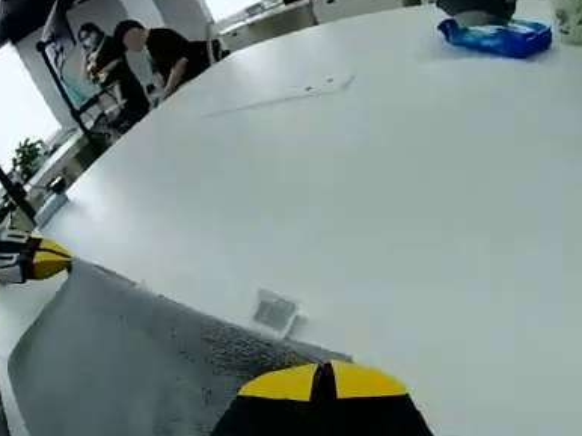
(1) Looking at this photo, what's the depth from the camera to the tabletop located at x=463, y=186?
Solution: The tabletop located at x=463, y=186 sits about 189 millimeters away.
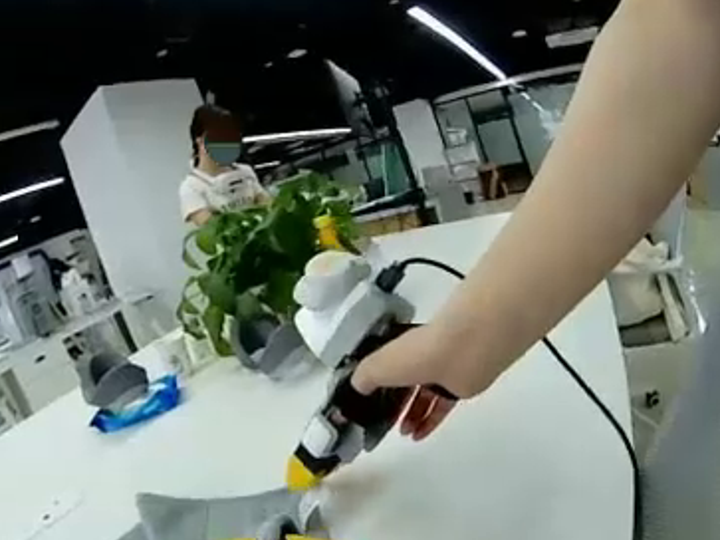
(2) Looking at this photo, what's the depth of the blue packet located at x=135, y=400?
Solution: The blue packet located at x=135, y=400 sits about 603 millimeters away.
